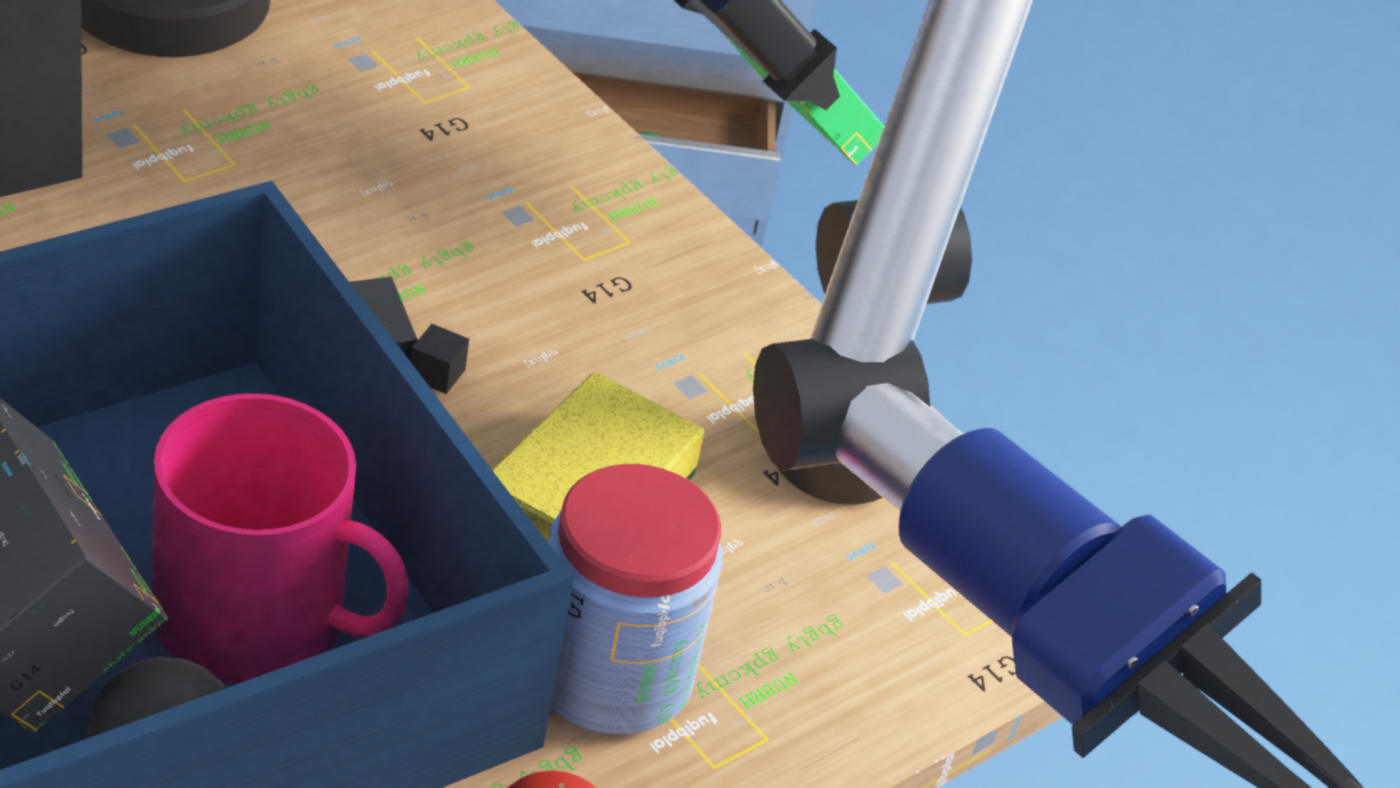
distance from camera to the mug seen at <259, 576>	1.18 meters
distance the cube seen at <440, 357> to the mug seen at <259, 576>	0.24 meters
the cube seen at <440, 357> depth value	1.39 meters
measured depth of the jar seen at <634, 595>	1.18 meters
3D dist the jar seen at <634, 595> to the spot at pixel <186, 148>	0.49 meters
the spot at pixel <21, 444> ↔ the spot at pixel <161, 557> distance	0.10 meters
